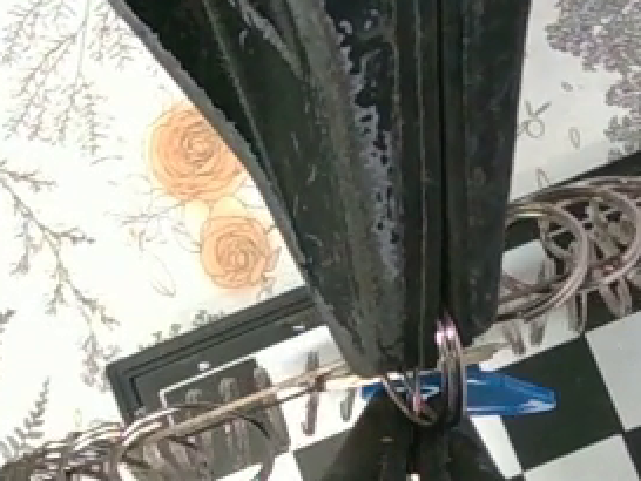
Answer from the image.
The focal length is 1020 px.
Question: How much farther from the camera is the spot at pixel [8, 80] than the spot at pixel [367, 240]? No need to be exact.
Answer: 30 centimetres

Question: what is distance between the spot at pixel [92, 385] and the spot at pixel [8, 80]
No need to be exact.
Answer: 12 centimetres

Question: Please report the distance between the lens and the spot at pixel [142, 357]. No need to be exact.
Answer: 36 centimetres

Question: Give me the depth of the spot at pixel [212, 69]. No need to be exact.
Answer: 12 centimetres

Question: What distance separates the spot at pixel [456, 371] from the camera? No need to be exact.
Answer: 12 centimetres

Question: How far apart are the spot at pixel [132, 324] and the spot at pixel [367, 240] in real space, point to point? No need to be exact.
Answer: 29 centimetres

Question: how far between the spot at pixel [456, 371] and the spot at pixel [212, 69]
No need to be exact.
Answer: 5 centimetres

